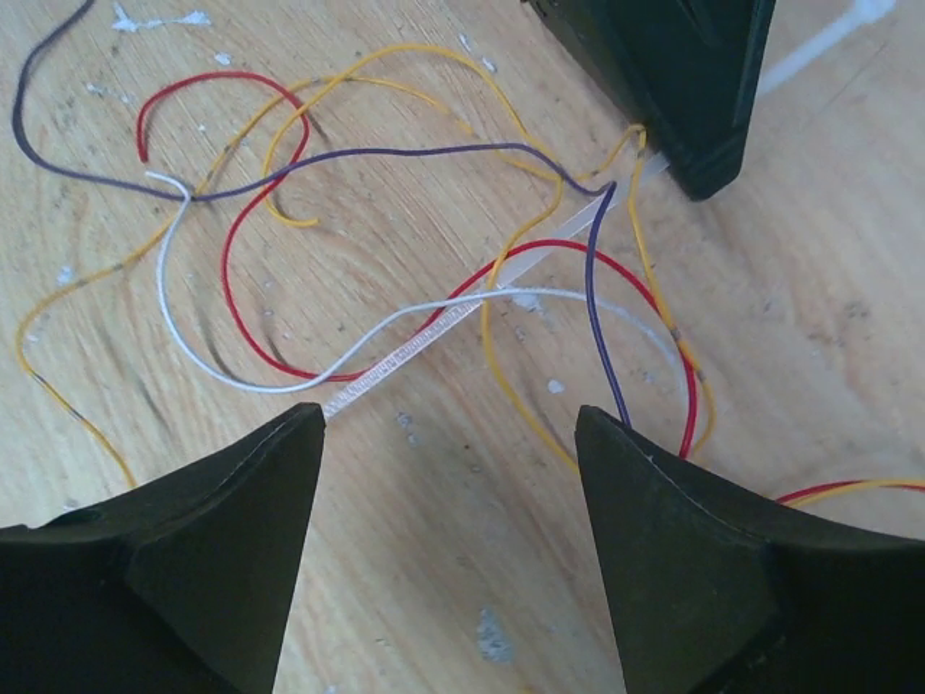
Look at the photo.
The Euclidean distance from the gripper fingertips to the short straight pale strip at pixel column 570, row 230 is 108mm.
